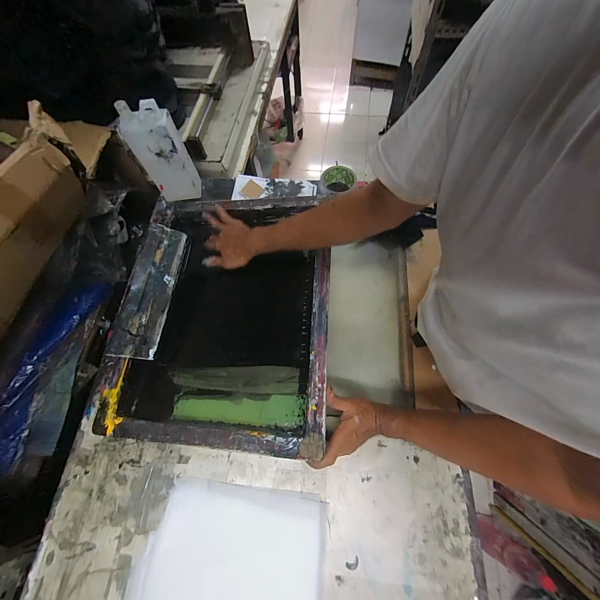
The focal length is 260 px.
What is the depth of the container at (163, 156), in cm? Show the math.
Edges: (124, 101), (174, 201)
True span ≈ 25.8 cm
Apparent span = √((174 − 124)² + (201 − 101)²) = 112 px
Depth = focal length × true span / apparent span = 260 × 25.8 / 112 = 59.9 cm
